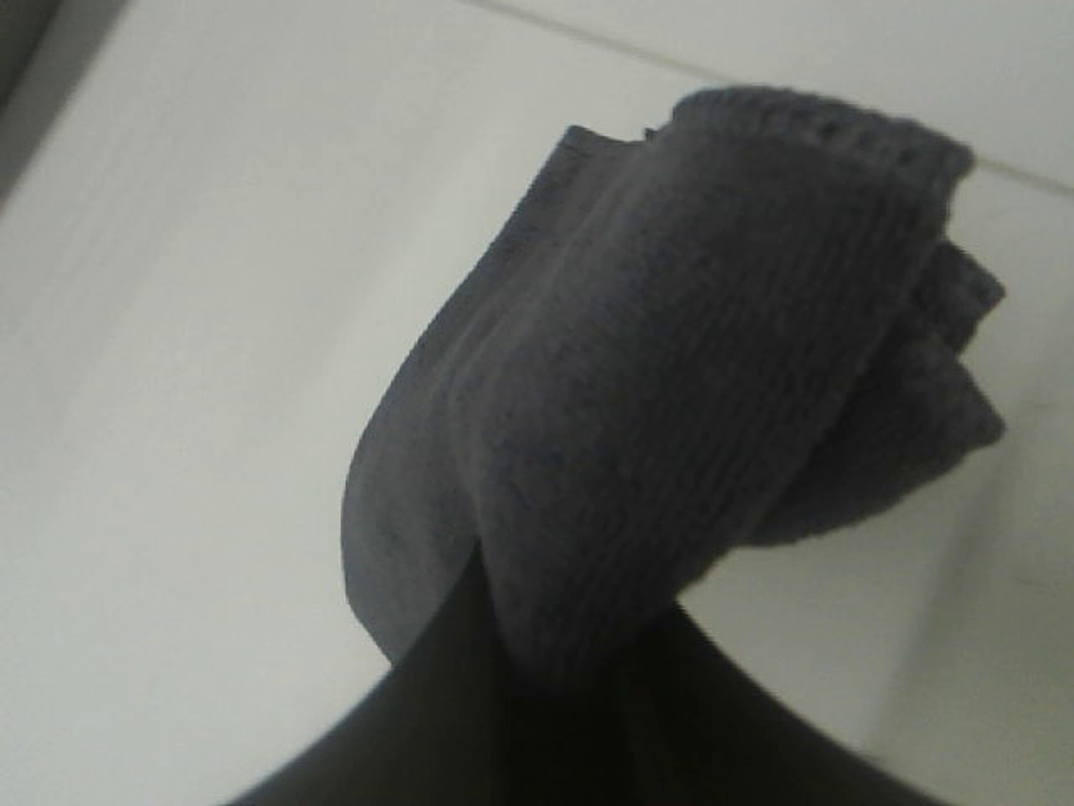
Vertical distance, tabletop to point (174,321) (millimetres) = 0
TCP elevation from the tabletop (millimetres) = 228
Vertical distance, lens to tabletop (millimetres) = 351
